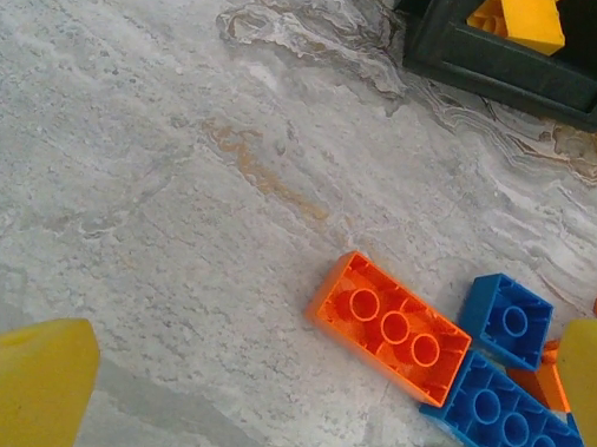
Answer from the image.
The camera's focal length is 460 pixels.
The correct sideways move for the gripper to avoid the blue lego near <505, 317> is to the left.
direction to move the red-orange lego near <363, 307> to reach the blue lego near <505, 317>, left or right: right
